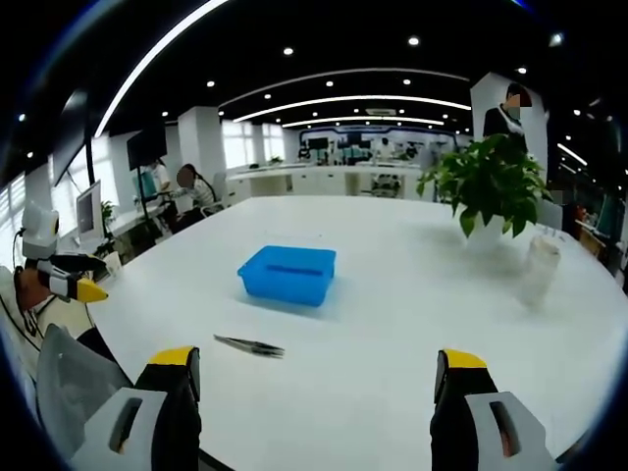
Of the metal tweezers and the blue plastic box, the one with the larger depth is the blue plastic box.
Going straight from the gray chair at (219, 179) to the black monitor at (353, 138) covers 421 cm.
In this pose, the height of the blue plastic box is 5 cm.
